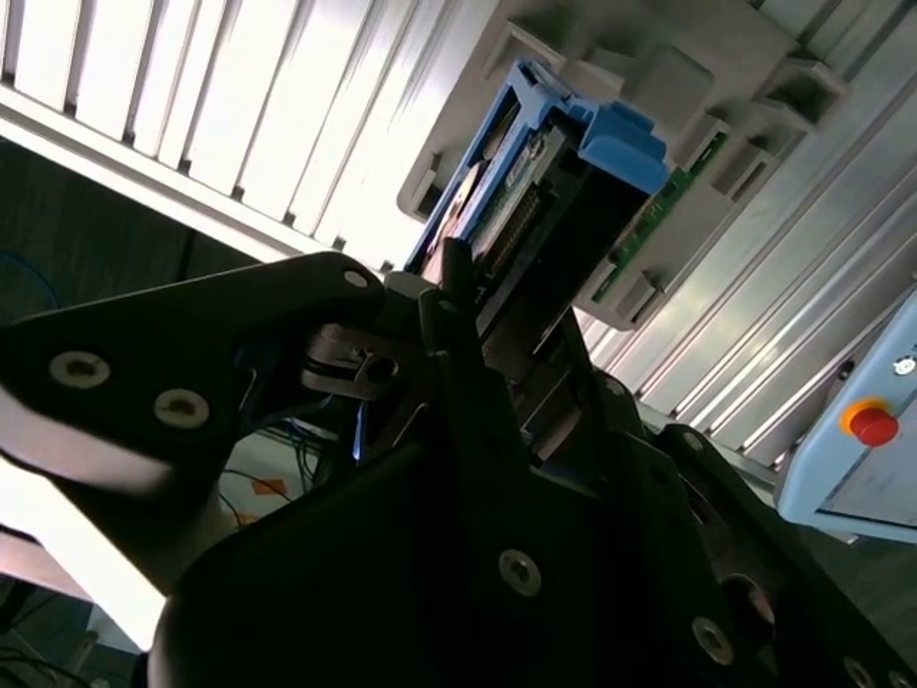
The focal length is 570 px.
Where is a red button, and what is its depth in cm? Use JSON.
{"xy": [869, 422], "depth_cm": 42.3}
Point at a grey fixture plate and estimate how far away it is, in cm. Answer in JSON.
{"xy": [688, 66], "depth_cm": 22.6}
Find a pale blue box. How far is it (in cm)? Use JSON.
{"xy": [860, 480], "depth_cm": 47.9}
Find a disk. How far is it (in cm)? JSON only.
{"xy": [596, 152], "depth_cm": 11.8}
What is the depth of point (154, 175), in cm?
40.1
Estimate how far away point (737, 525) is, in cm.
10.5
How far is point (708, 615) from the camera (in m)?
0.072
